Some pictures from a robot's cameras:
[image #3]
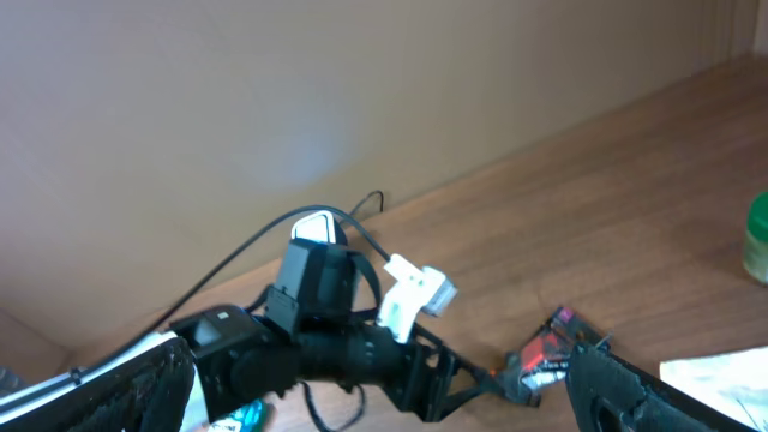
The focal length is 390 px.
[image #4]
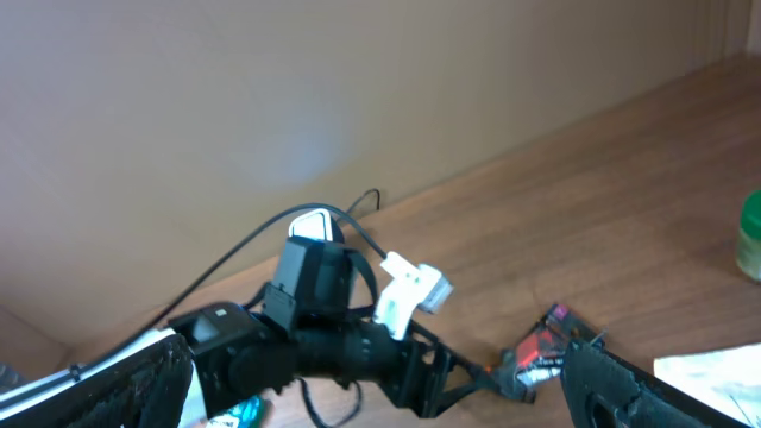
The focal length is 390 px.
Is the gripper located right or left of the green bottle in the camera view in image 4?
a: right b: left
b
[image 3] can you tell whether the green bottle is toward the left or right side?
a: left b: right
b
